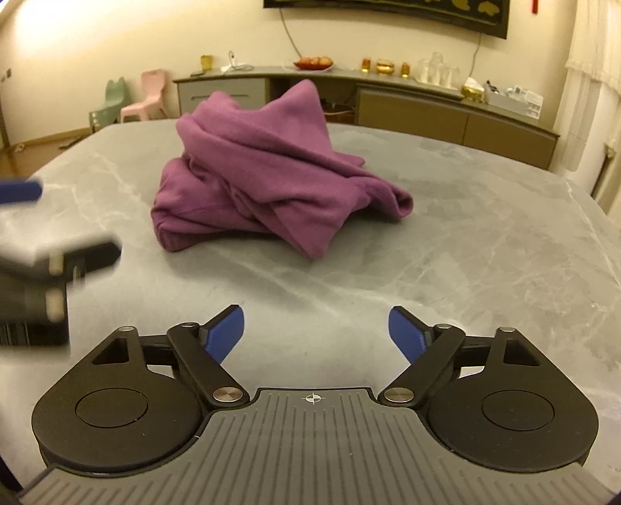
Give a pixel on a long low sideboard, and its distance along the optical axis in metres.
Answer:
(427,104), 1.173 metres

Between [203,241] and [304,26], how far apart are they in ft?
5.511

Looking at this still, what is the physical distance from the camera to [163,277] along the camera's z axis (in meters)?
0.179

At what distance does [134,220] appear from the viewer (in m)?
0.230

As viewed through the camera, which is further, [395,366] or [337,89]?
[337,89]

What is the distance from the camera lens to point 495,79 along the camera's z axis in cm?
124.3

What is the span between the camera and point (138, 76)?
1.615 metres

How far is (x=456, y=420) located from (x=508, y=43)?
6.328 ft

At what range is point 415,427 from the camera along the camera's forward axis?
0.156 feet

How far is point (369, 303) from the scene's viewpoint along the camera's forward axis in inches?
6.84

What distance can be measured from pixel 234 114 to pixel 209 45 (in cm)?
187.3

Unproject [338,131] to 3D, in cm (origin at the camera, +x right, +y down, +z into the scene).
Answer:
(3.9, -20.6, 47.5)

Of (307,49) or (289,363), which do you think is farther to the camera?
(307,49)

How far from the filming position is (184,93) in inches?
54.04

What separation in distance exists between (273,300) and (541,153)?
167.6 cm

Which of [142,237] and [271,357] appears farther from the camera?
[142,237]

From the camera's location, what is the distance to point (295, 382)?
0.437ft

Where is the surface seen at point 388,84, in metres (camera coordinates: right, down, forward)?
(0.342, -0.782, 1.175)
